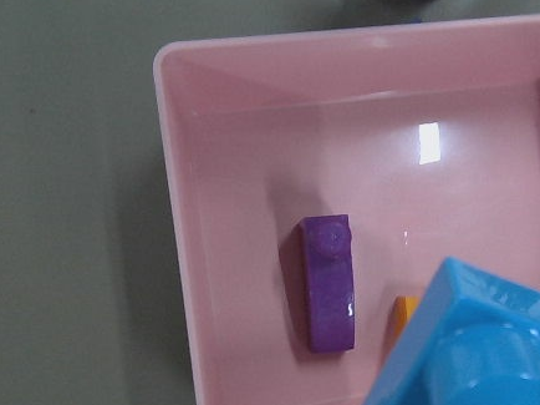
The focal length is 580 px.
need width of the purple block at (326, 234)
Round it. Answer: 3 centimeters
What is the true length of the purple block at (326, 234), not its size in pixels? Round it. Answer: 9 centimeters
